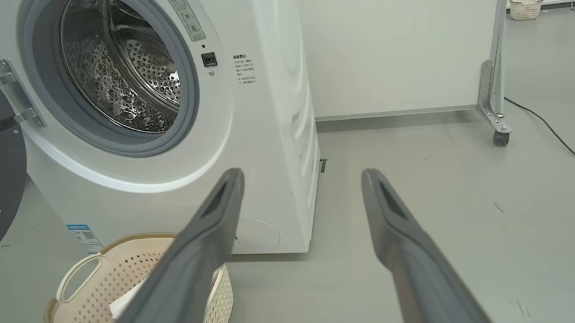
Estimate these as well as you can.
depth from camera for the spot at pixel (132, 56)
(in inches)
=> ~24.2 in.
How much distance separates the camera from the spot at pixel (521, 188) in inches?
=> ~30.9 in.
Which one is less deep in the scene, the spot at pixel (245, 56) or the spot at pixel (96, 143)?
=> The spot at pixel (245, 56).
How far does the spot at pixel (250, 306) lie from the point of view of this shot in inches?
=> ~24.8 in.
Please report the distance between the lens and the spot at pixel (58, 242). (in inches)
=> ~35.9 in.
